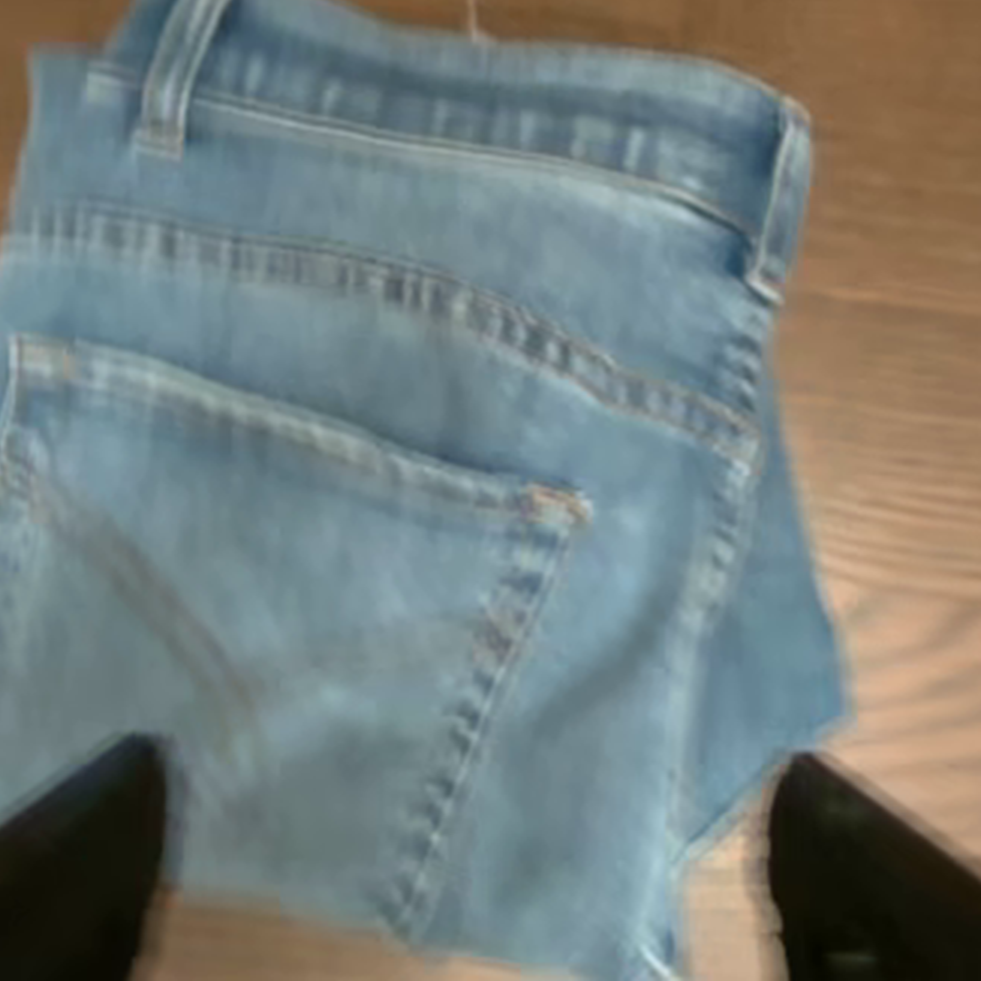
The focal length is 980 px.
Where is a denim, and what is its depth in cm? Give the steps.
Pixel: (341, 519)
Edge pixels: (273, 903), (464, 39)
Apparent size = sqrt((464 - 273)^2 + (903 - 39)^2) = 885 px
Actual size: about 26.7 cm
Depth = focal length * actual size / apparent size = 980 * 26.7 / 885 = 29.6 cm
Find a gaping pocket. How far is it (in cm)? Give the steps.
Pixel: (254, 588)
Edge pixels: (203, 888), (301, 411)
Apparent size = sqrt((301 - 203)^2 + (888 - 411)^2) = 487 px
Actual size: about 13.5 cm
Depth = focal length * actual size / apparent size = 980 * 13.5 / 487 = 27.2 cm
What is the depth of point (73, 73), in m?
0.31
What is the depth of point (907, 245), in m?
0.31
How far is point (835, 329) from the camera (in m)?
0.30
